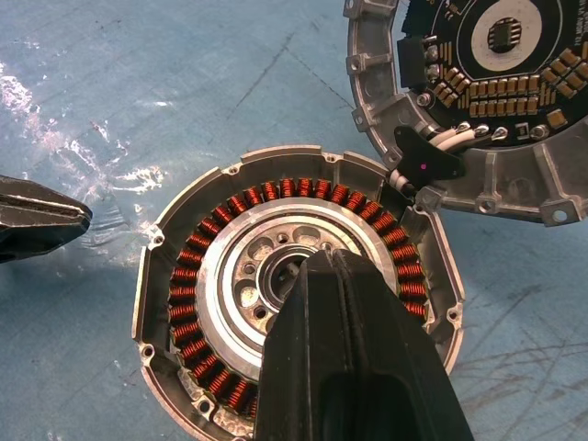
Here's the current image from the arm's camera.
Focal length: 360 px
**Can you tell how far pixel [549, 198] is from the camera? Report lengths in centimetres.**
Roughly 9.0 cm

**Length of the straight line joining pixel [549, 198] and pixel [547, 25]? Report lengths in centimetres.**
Roughly 4.1 cm

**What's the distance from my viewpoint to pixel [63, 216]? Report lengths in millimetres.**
Roughly 129 mm

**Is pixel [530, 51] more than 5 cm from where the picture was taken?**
Yep

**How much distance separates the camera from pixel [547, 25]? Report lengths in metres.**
Roughly 0.082 m

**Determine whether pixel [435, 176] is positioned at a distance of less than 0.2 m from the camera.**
Yep

